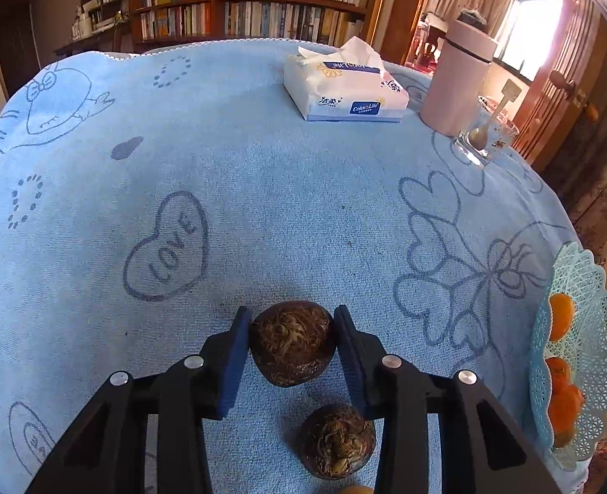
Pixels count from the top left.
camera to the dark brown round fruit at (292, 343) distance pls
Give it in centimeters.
10.7

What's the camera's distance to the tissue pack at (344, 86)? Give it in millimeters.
219

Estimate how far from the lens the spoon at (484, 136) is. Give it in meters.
0.255

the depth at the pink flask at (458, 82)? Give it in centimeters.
22.2

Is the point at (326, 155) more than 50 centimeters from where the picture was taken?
nope

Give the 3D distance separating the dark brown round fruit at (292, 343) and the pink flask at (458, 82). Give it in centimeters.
32.7

